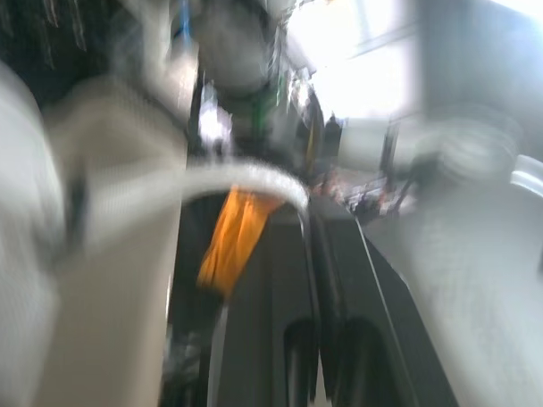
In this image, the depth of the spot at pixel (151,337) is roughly 248 millimeters.
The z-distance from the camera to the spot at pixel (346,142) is 337 millimeters.
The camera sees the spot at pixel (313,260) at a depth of 71 millimeters.
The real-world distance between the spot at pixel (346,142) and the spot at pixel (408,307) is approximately 289 millimeters.
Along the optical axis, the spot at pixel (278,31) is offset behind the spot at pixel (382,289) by 147 millimeters.
